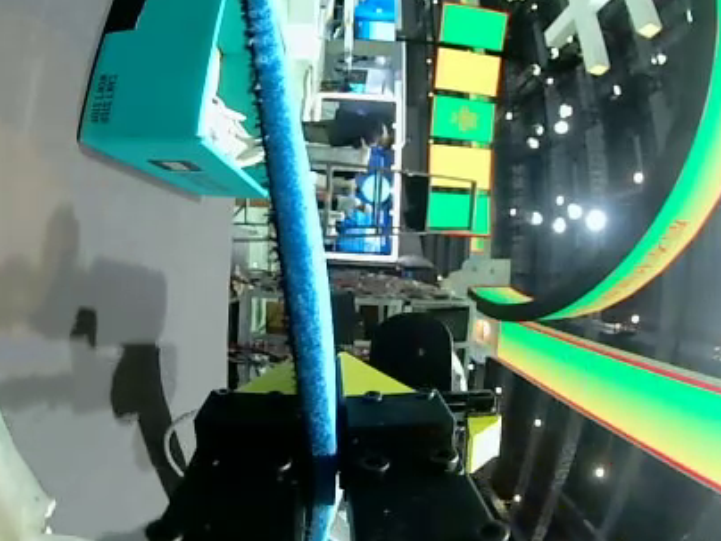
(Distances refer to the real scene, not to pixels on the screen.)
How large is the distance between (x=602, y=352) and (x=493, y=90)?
491.7 centimetres

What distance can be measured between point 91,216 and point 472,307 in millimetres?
2321

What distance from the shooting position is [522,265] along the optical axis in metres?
6.291

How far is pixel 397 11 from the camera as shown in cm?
586.3

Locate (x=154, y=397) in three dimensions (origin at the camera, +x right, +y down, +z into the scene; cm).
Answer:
(-30.7, 20.3, 49.2)

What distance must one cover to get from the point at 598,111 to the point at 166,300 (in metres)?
6.000

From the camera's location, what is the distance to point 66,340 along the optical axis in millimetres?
289

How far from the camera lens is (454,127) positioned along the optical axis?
6272 millimetres

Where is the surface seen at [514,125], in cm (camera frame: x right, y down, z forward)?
(295.6, -263.6, 633.4)

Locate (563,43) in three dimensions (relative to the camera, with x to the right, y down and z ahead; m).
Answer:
(3.512, -3.662, 4.853)

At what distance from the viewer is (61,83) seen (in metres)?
0.231

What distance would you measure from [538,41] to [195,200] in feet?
23.527

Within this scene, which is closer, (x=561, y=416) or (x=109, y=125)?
(x=109, y=125)

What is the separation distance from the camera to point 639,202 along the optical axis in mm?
3806

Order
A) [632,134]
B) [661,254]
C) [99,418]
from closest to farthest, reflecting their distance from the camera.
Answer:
[99,418], [661,254], [632,134]

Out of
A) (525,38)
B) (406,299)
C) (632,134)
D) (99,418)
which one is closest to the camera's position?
(99,418)

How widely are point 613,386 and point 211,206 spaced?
470.5 cm

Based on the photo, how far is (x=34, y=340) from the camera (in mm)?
239

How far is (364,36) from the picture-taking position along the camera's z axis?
6.000m

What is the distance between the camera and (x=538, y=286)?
19.124 ft

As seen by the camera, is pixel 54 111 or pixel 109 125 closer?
pixel 54 111

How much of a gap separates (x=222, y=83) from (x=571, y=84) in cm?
627.9

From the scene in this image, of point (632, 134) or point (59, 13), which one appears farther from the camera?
point (632, 134)
